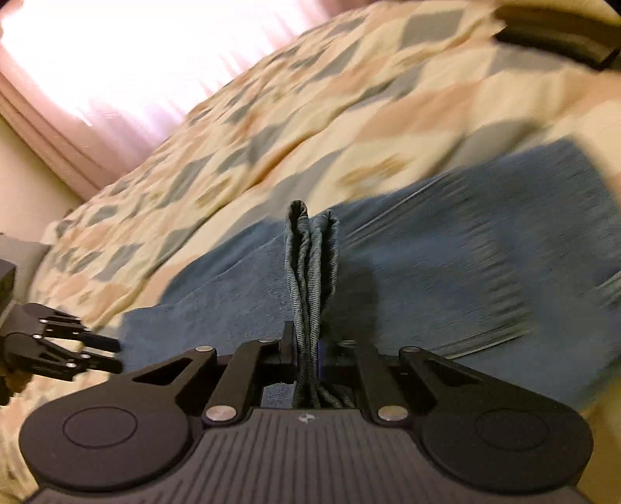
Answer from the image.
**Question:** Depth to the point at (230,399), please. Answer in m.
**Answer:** 0.062m.

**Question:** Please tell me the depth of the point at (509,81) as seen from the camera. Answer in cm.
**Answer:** 26.2cm.

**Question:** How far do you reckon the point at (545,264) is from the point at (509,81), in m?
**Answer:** 0.307m.

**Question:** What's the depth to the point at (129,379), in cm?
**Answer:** 6.4cm.

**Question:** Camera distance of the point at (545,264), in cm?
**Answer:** 12.7cm.

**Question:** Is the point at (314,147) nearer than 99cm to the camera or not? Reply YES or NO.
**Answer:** YES.

